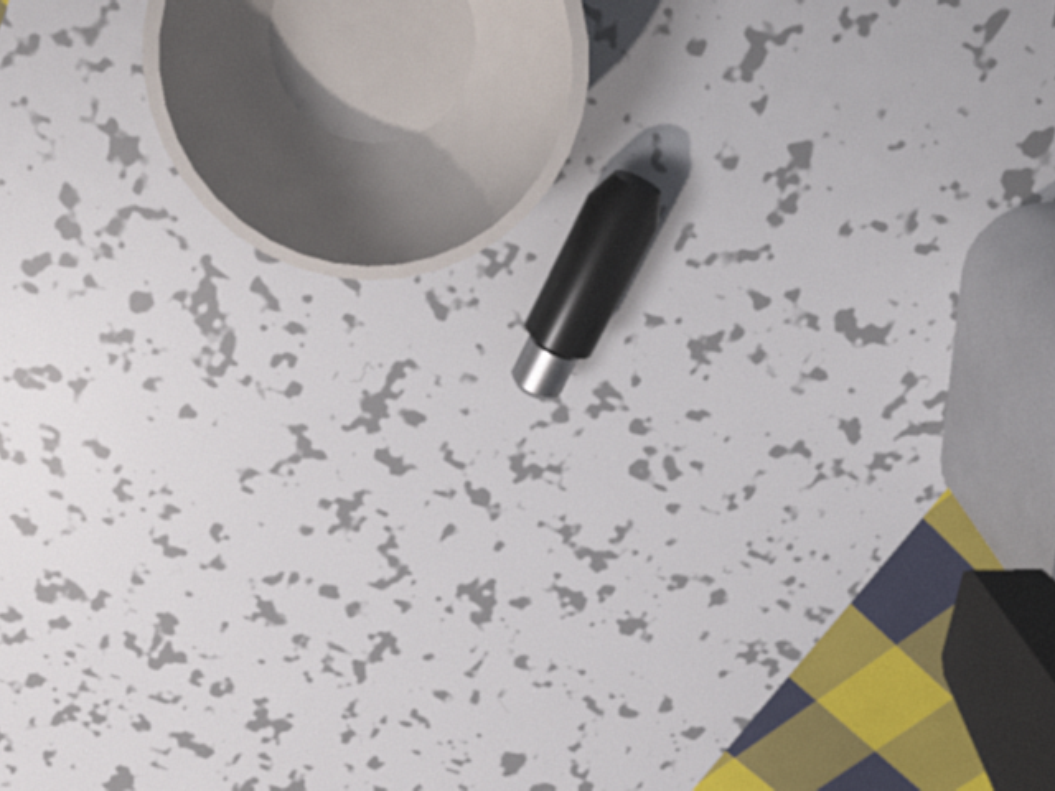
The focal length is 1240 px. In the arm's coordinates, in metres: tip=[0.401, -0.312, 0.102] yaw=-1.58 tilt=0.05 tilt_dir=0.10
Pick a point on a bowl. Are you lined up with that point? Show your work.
Bowl: at (366, 121)
Going straight down, the gripper lands at: (393, 71)
Offset right in the picture ≈ -0.006 m
Offset up in the picture ≈ -0.010 m
Picture right, in the arm's axes = (cos(yaw), sin(yaw)) = (cos(-1.58), sin(-1.58)) = (-0.009, -1.000)
Picture up, in the arm's axes = (-sin(yaw), cos(yaw)) = (1.000, -0.009)
Move = offset right * picture right + offset up * picture up = -0.006 * (-0.009, -1.000) + (-0.010) * (1.000, -0.009) = (-0.010, 0.006) m
Target = tip + move = (0.401, -0.312) + (-0.010, 0.006) = (0.391, -0.306) m
Distance to move = sqrt((-0.010)^2 + 0.006^2) = 0.012 m
Lined up (within 0.02 m)? 0.012 < 0.02, so yes
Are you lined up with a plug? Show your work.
Plug: at (587, 280)
Going straight down, the gripper lands at: (393, 71)
Offset right in the picture ≈ 0.041 m
Offset up in the picture ≈ -0.042 m
Picture right, in the arm's axes = (cos(yaw), sin(yaw)) = (cos(-1.58), sin(-1.58)) = (-0.009, -1.000)
Picture up, in the arm's axes = (-sin(yaw), cos(yaw)) = (1.000, -0.009)
Move = offset right * picture right + offset up * picture up = 0.041 * (-0.009, -1.000) + (-0.042) * (1.000, -0.009) = (-0.042, -0.041) m
Target = tip + move = (0.401, -0.312) + (-0.042, -0.041) = (0.359, -0.353) m
Distance to move = sqrt((-0.042)^2 + (-0.041)^2) = 0.059 m
Lined up (within 0.02 m)? 0.059 >= 0.02, so no
